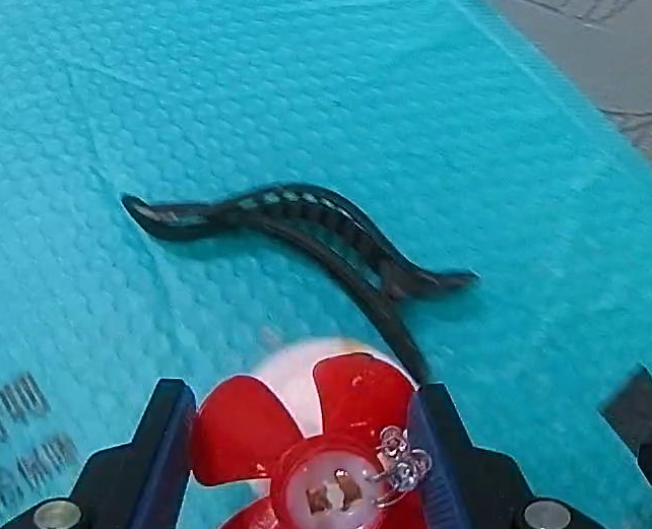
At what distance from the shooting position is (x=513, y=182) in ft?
0.71

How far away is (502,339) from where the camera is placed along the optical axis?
19.6cm

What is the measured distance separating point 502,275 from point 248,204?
8.7 centimetres

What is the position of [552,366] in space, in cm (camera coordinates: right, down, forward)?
(7.5, 3.4, 19.4)

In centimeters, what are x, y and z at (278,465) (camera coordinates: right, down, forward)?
(-0.8, 3.3, 10.0)

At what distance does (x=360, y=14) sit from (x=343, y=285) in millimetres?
113

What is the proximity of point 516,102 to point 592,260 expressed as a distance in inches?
2.63

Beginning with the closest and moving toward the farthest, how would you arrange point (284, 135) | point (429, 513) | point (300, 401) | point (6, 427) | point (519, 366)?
point (429, 513) → point (300, 401) → point (6, 427) → point (519, 366) → point (284, 135)

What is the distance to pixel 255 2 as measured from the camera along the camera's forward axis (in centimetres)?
23.1

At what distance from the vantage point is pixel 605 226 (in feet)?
0.69

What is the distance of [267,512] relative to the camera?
110 mm

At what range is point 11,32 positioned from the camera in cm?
21.7

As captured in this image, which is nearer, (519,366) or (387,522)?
(387,522)

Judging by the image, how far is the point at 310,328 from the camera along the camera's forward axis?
19.1cm

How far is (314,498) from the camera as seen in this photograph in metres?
0.10

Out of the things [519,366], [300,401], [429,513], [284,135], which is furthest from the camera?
[284,135]

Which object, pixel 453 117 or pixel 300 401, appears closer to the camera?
pixel 300 401

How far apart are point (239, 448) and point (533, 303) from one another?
0.409 ft

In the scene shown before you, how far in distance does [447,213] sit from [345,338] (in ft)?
0.18

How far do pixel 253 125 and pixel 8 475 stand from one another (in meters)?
0.14

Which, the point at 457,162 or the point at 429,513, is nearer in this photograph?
the point at 429,513

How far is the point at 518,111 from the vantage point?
0.22 meters

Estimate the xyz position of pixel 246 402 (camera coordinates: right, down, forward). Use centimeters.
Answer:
(-1.5, 2.6, 11.6)
